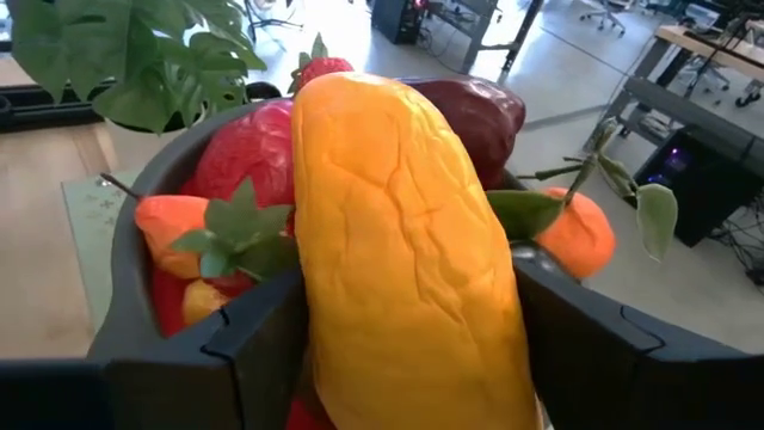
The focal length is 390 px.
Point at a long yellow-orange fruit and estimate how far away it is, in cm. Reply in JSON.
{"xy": [418, 332], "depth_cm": 8.2}
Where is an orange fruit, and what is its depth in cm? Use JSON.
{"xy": [579, 238], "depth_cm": 16.1}
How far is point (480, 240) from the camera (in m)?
0.086
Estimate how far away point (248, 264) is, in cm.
12.8
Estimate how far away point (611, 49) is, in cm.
457.8
